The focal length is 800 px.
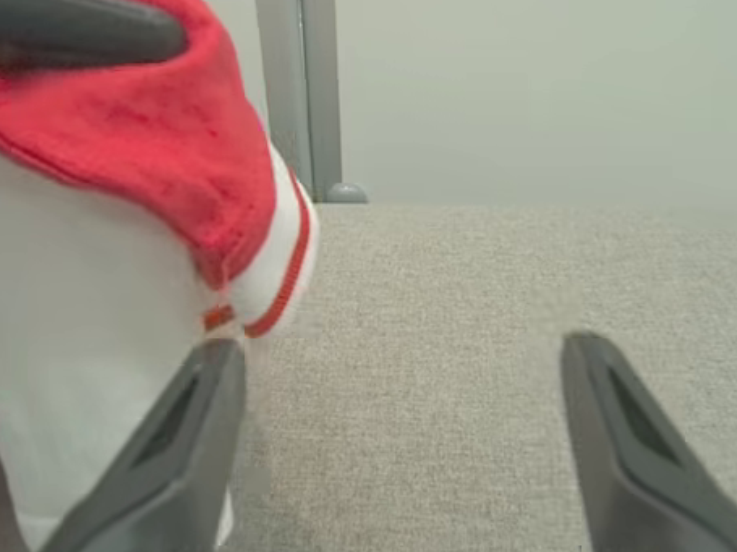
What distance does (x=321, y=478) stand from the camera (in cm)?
27.2

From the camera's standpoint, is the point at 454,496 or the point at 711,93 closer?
the point at 454,496

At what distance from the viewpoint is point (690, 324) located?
0.357 m

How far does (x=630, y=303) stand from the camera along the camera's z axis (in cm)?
37.5

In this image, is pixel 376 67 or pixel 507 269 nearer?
pixel 507 269

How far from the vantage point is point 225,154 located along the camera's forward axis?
0.460ft

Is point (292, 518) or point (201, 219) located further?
point (292, 518)

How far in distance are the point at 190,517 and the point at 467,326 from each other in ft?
0.912

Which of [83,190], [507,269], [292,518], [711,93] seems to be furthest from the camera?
[711,93]

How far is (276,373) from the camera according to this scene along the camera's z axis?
0.321 metres

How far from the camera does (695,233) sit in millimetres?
447

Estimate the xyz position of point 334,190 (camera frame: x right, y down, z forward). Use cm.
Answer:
(-3.2, -8.7, 81.7)

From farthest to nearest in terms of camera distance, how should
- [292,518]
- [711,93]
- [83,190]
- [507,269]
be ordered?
[711,93] > [507,269] > [292,518] > [83,190]

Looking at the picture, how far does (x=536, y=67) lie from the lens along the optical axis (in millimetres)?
741

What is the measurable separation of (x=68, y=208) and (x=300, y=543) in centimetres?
15.3

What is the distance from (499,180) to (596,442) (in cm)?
72.8

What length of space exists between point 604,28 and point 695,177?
17.7 cm

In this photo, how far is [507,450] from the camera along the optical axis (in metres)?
0.284

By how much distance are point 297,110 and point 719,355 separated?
0.525m

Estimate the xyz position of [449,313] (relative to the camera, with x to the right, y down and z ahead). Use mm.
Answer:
(38, 17, 365)

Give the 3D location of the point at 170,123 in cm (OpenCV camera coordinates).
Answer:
(-3.3, -2.5, 13.5)

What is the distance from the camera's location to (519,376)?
1.055 feet

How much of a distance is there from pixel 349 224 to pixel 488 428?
0.196 m
